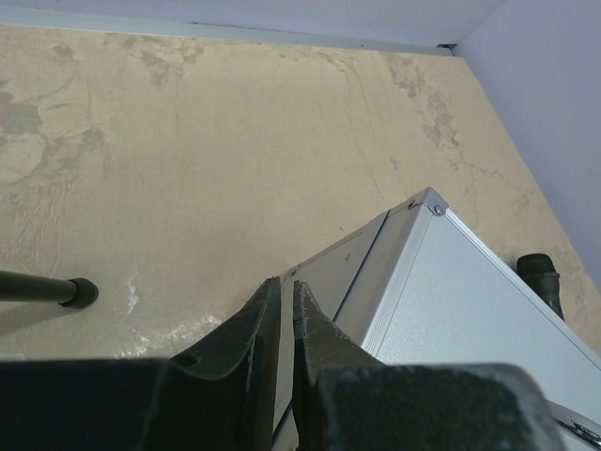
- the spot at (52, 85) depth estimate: 11 inches
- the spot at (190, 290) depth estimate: 11 inches
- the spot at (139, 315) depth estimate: 10 inches
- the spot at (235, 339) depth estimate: 3 inches
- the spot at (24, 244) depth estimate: 9 inches
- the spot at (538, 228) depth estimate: 23 inches
